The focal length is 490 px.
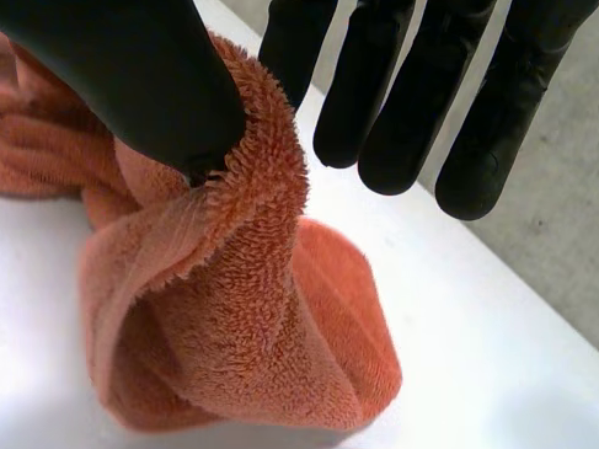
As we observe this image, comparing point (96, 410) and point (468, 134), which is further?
point (96, 410)

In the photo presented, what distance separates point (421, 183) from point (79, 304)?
605 mm

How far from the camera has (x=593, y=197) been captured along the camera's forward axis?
0.628 m

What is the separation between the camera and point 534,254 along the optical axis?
681 millimetres

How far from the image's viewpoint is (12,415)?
20.4cm

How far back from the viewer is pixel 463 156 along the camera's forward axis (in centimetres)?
11.6

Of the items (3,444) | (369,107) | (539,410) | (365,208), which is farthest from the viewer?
(365,208)

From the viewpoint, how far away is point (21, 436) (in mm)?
201

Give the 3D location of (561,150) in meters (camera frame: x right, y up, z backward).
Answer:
(0.358, 0.101, -0.642)

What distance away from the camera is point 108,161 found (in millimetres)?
307

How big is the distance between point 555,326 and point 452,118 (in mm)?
325

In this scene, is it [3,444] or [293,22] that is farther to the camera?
[3,444]

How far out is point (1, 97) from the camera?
0.981 ft

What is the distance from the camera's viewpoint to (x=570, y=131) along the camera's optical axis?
0.633 meters

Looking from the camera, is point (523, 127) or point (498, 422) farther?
point (498, 422)

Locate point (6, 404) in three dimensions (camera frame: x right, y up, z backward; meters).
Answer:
(-0.121, -0.074, -0.206)

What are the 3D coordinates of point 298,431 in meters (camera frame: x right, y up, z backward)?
(0.000, -0.116, -0.276)

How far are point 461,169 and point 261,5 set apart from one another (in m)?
0.874

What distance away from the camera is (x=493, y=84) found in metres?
0.114

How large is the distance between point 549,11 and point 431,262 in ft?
1.519

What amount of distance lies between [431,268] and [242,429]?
1.083 feet

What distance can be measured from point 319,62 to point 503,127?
765 mm

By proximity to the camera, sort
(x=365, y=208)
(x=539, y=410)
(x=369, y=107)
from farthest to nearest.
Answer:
(x=365, y=208) > (x=539, y=410) > (x=369, y=107)
